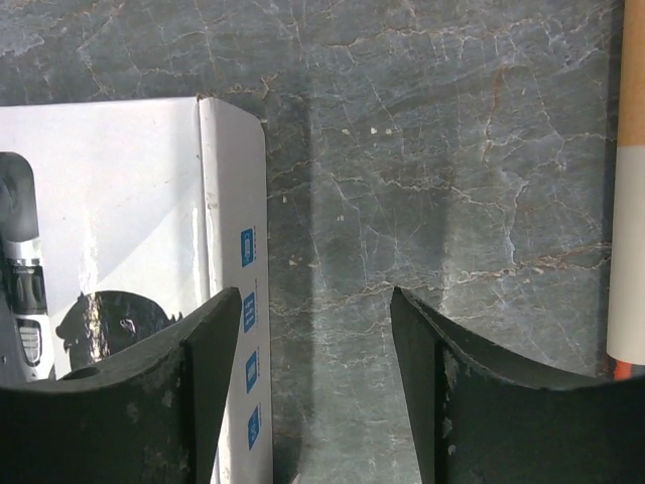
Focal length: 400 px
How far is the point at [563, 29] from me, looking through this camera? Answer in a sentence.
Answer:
The depth is 16.8 cm.
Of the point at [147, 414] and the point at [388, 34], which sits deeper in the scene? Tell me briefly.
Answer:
Farther: the point at [388, 34]
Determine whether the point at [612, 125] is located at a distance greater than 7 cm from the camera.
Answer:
yes
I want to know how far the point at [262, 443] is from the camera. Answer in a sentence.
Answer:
The depth is 20.6 cm.
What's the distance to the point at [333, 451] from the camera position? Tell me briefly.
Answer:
Approximately 22.0 cm.
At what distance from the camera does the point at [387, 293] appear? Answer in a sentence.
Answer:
It's roughly 20.0 cm from the lens.
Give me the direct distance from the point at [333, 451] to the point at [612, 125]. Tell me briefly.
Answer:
21.3 cm or so.
